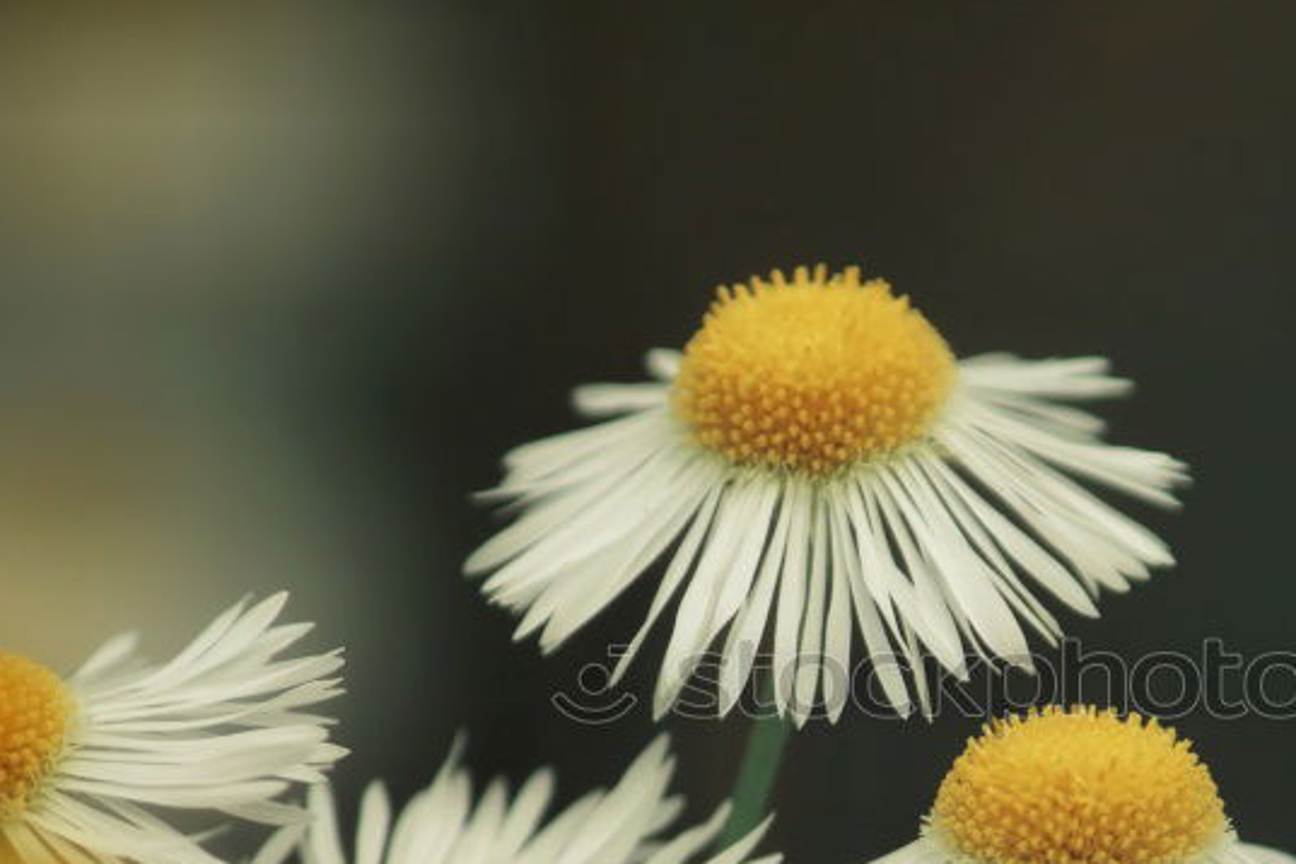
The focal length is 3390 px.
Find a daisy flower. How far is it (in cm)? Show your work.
Pixel: (826, 500)
Edges: (469, 558), (1183, 481)
Size in the image = sqrt((1183 - 469)**2 + (558 - 481)**2) = 718 px
Real size ~ 2.0 cm
Distance = focal length * real size / size in the image = 3390 * 2.0 / 718 = 9.4 cm
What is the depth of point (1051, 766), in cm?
9.0
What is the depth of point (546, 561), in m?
0.094
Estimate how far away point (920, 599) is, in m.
0.089
